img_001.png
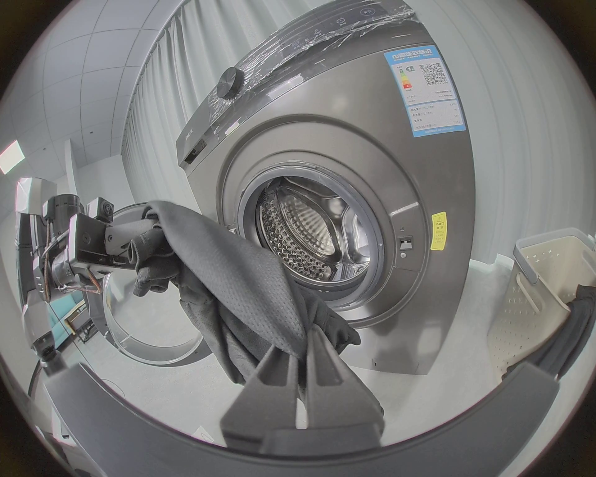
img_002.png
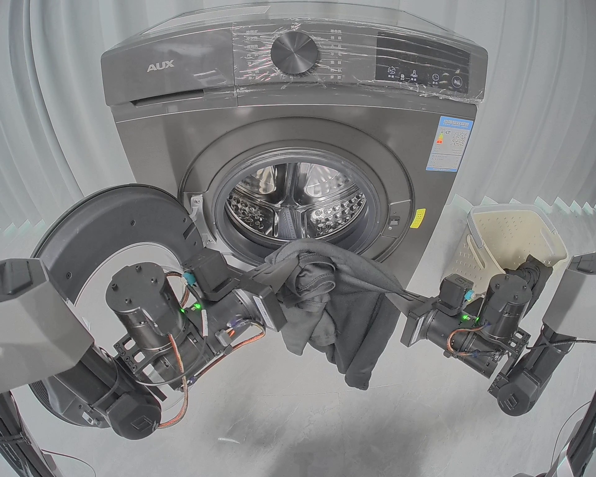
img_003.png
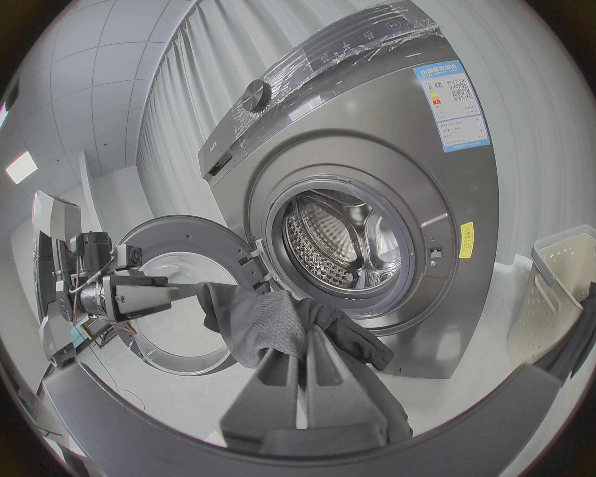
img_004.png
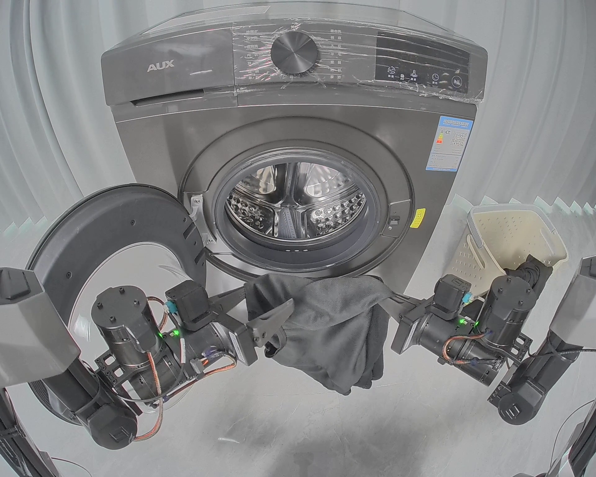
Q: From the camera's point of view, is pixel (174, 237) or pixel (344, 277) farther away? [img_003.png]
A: pixel (344, 277)
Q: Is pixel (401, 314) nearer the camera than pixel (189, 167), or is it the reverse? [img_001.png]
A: pixel (401, 314)
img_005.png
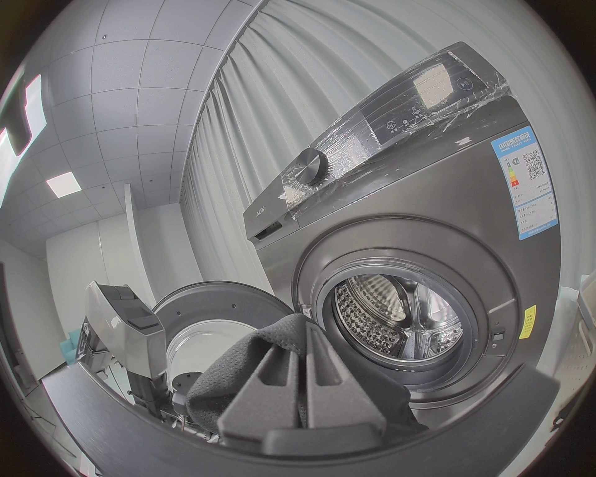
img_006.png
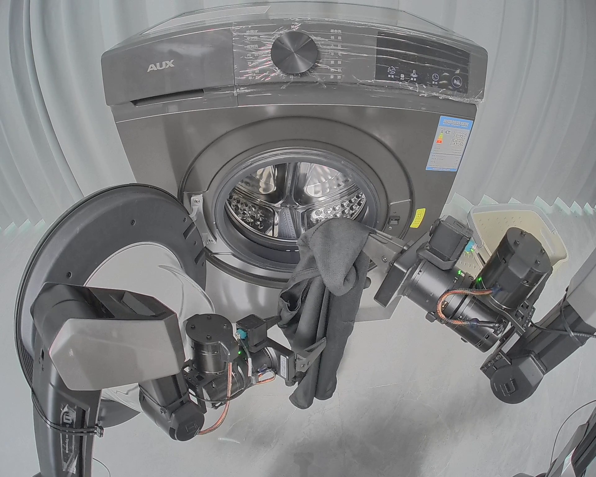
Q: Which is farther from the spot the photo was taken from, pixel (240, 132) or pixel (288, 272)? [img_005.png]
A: pixel (240, 132)
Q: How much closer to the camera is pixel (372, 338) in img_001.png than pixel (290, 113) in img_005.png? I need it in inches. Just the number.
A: 21.0
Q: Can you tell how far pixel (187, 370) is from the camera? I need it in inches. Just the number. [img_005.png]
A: 10.2
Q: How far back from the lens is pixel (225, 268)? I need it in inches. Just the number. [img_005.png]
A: 83.3
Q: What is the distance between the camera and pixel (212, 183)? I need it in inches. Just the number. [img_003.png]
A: 16.4
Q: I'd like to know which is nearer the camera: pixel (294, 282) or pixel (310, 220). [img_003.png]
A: pixel (294, 282)
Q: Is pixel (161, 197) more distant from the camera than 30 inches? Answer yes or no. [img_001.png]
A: Yes
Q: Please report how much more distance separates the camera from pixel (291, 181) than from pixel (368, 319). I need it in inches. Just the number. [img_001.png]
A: 10.6
